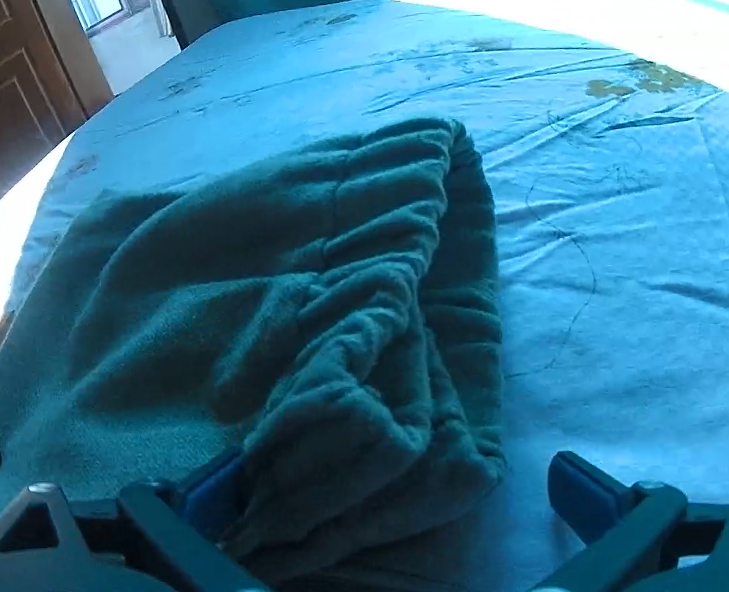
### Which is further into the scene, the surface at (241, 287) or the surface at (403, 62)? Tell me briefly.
The surface at (403, 62) is more distant.

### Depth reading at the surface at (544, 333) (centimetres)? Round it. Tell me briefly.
20 centimeters or so.

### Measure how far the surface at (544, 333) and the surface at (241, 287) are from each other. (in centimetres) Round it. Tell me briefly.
Straight line: 12 centimeters.

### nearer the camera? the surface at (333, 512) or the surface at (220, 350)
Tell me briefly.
It looks like the surface at (333, 512) is nearer.

